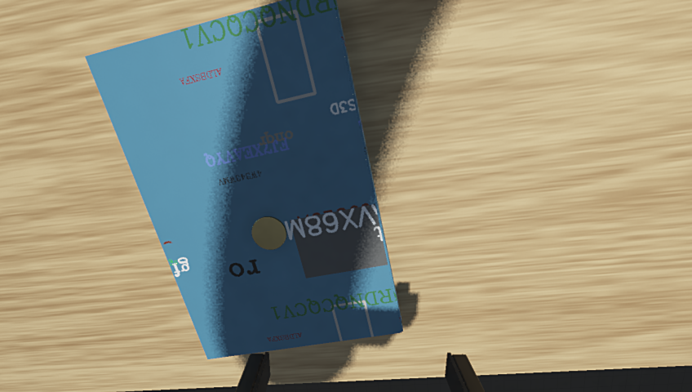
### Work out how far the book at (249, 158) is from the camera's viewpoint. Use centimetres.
17.1 centimetres

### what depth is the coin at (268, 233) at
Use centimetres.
18.0 centimetres

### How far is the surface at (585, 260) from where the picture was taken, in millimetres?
196 millimetres

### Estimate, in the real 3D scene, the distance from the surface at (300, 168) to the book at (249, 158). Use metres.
0.029 metres

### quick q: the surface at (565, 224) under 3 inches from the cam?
no

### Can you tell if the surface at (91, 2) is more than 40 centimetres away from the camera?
no

